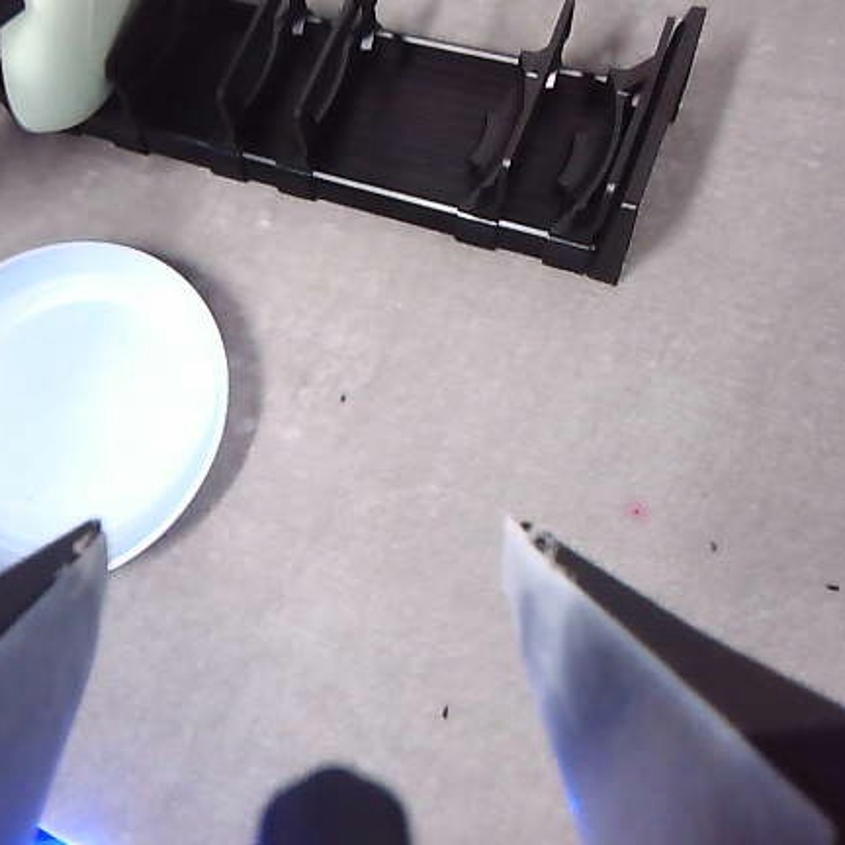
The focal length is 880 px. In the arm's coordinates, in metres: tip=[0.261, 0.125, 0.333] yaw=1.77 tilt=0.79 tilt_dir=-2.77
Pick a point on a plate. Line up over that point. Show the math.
Plate: at (61, 394)
Spot straight below the gripper: (430, 688)
Error right in the picture ≈ -0.205 m
Error up in the picture ≈ 0.161 m
Picture right, in the arm's axes = (cos(yaw), sin(yaw)) = (cos(1.77), sin(1.77)) = (-0.198, 0.980)
Picture up, in the arm's axes = (-sin(yaw), cos(yaw)) = (-0.980, -0.198)
Move = error right × picture right + error up × picture up = -0.205 × (-0.198, 0.980) + 0.161 × (-0.980, -0.198) = (-0.117, -0.233) m
New position = tip + move = (0.261, 0.125) + (-0.117, -0.233) = (0.144, -0.108) m
Length of the move = √((-0.117)² + (-0.233)²) = 0.261 m
Lined up to begin with (within 0.02 m)? 0.261 ≥ 0.02, so no
